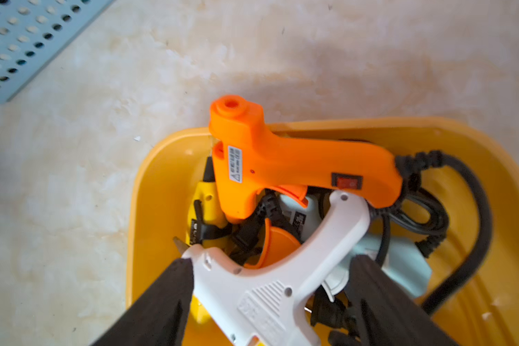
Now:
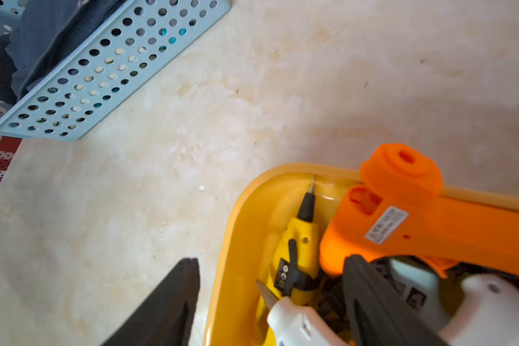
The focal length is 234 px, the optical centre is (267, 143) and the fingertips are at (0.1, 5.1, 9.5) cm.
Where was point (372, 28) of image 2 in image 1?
out of view
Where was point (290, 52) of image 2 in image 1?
[215, 2]
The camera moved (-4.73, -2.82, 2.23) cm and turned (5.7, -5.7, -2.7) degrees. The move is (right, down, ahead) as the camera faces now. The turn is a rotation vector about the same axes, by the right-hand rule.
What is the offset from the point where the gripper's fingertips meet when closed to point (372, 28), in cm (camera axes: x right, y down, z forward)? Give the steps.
Same point in image 1: out of view, so can't triangulate
Depth: about 22.1 cm
Right of the camera: about 9.9 cm
Down from the camera: about -10.1 cm
Offset = (right, down, depth) - fingertips = (9.9, -10.1, 22.1) - (0.1, 5.1, 9.5) = (9.8, -15.2, 12.6) cm
Would the fingertips close on that exact spot? no
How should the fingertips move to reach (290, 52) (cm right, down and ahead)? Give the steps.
Same point in image 1: (215, 2)
Lens distortion: small
Without the rotation = (215, 2) rotated by (-5.7, 5.7, 2.7) degrees = (247, 32)
Parallax in x = 247 - 290 = -43 px
Pixels from centre = 247 - 267 = -20 px
Depth = (focal length * move right - pixels from centre * move ahead) / parallax = (234 * (-4.73) - (-20) * 2.23) / (-43) = (-1106.82 - (-44.6)) / (-43) = -1062.22 / (-43) = 24.7 cm
Right of the camera: about 2.5 cm
Down from the camera: about -8.9 cm
Offset = (right, down, depth) - fingertips = (2.5, -8.9, 24.7) - (0.1, 5.1, 9.5) = (2.4, -14.0, 15.2) cm
Would the fingertips close on that exact spot? no
